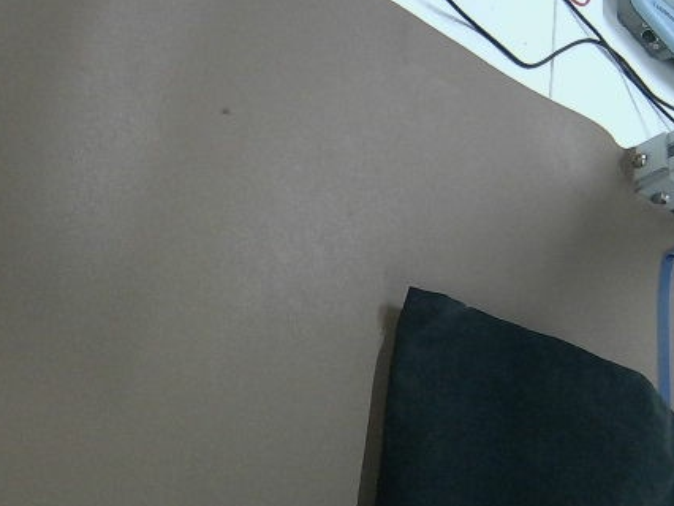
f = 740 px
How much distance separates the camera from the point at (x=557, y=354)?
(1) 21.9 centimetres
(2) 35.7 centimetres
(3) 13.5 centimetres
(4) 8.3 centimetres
(2)
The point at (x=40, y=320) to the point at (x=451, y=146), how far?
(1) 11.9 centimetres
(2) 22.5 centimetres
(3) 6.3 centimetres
(2)
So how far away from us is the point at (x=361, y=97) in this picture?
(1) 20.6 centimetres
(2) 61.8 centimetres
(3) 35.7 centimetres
(3)
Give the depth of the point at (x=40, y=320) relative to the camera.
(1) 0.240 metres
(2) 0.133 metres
(1)
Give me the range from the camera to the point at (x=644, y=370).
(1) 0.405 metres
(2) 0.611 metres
(1)
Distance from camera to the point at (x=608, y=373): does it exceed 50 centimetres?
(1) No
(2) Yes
(1)
